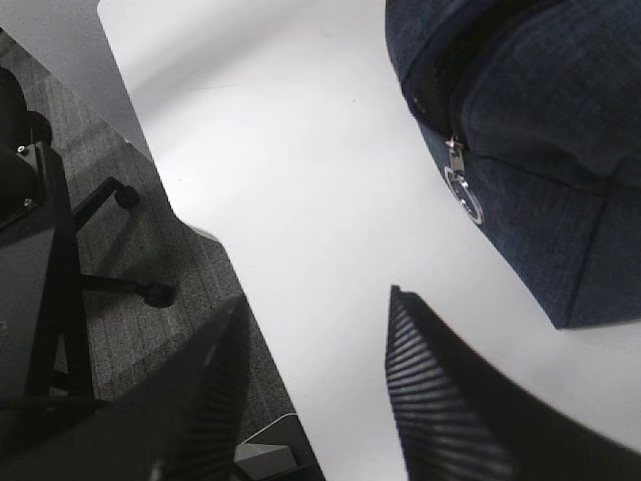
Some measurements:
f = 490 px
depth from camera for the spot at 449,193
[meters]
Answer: About 0.303 m.
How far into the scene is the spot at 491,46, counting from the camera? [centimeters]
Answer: About 14.4 cm.
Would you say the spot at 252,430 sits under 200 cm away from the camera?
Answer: Yes.
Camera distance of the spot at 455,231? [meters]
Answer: About 0.289 m.
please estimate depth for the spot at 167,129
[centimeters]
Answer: About 44.4 cm.
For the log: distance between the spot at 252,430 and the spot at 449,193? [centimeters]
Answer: About 91.0 cm.
